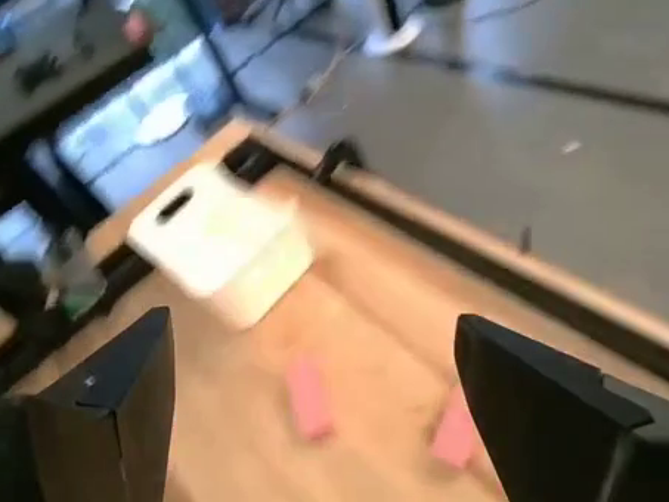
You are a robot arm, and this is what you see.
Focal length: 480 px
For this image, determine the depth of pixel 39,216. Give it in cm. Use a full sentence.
Pixel 39,216 has a depth from the camera of 87.0 cm.

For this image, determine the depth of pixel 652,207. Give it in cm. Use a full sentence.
Pixel 652,207 has a depth from the camera of 144.0 cm.

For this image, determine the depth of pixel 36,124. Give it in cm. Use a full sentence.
Pixel 36,124 has a depth from the camera of 80.0 cm.

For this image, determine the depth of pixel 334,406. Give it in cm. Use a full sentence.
Pixel 334,406 has a depth from the camera of 41.9 cm.

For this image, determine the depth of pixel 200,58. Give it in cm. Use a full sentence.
Pixel 200,58 has a depth from the camera of 303.3 cm.

